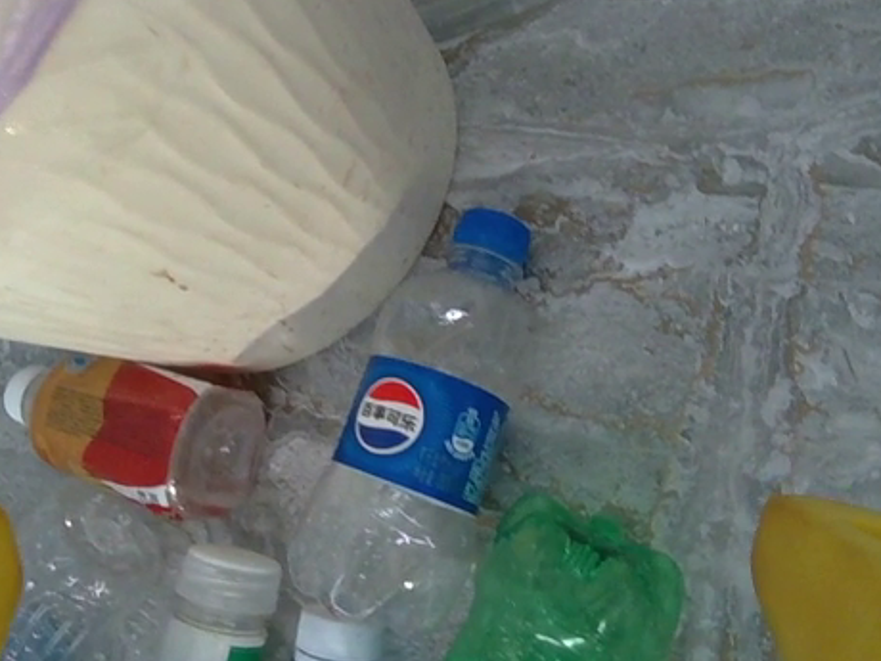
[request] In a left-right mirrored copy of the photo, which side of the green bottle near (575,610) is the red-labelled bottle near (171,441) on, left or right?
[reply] right
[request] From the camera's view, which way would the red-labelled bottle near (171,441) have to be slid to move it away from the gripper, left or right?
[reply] left
